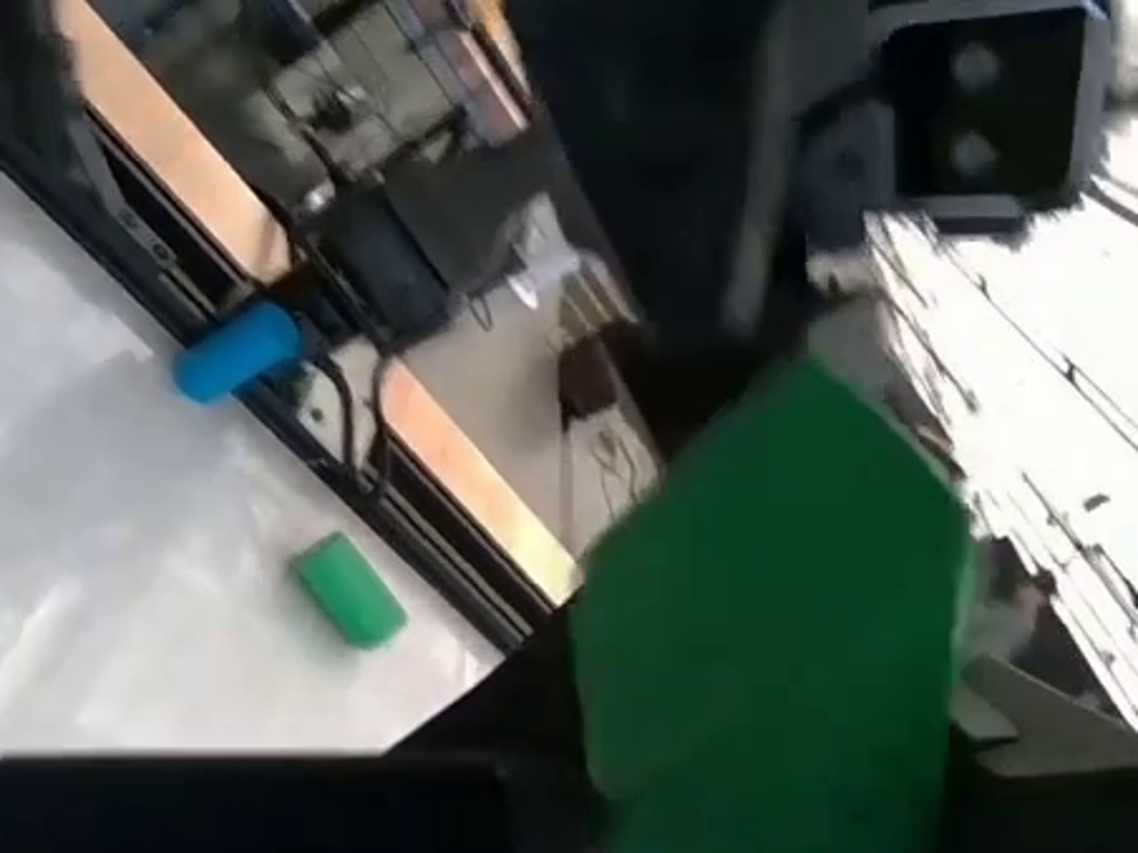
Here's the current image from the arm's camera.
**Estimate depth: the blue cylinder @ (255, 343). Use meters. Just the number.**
0.423

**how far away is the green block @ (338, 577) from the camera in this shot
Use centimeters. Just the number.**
43.1

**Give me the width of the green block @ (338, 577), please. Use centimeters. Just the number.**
3.3

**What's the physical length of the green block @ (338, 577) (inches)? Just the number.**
2.5

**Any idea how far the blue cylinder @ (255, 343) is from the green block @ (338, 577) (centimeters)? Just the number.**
13.0

